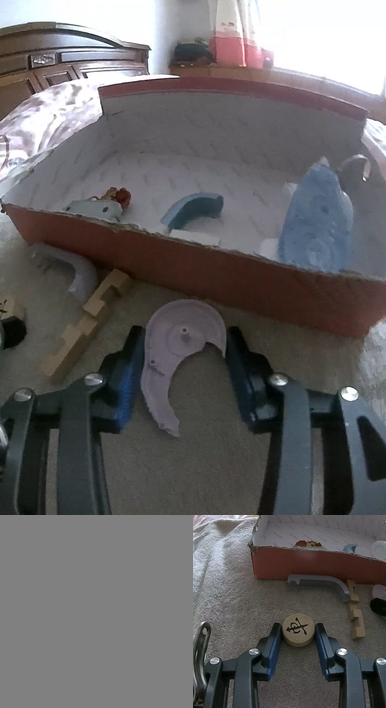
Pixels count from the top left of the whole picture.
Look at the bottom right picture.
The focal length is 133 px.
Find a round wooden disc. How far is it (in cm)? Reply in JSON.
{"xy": [298, 633], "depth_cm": 11.2}
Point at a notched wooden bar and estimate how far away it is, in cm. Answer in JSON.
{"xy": [356, 612], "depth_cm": 13.6}
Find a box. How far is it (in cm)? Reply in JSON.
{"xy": [321, 564], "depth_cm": 13.9}
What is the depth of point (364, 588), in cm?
17.0
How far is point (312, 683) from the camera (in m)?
0.097
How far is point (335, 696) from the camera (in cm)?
9.0
